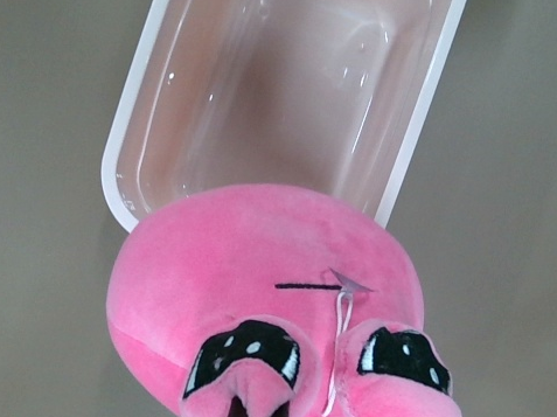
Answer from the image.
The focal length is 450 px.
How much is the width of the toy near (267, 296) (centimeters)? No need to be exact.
about 15 centimeters
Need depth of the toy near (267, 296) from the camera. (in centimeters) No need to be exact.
about 19 centimeters
